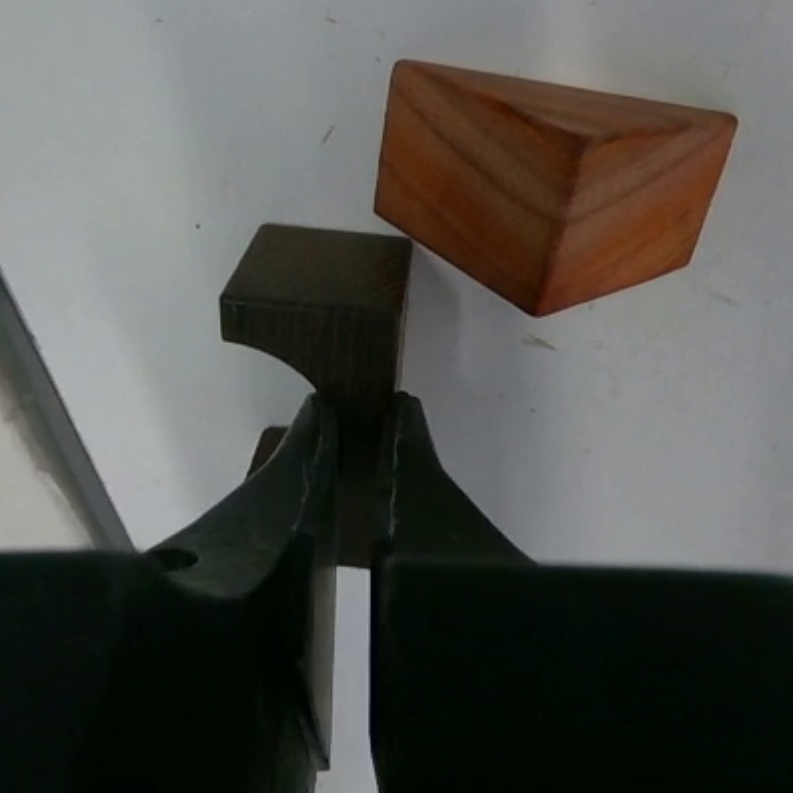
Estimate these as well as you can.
> Scanning this image right to left, as in Arabic, would you reach the reddish-brown wedge block near (551, 185) after or before the centre?
Before.
> After turning the printed photo 360 degrees, which side of the dark arch block near (319, 301) is the reddish-brown wedge block near (551, 185) on, right or left?
Right.
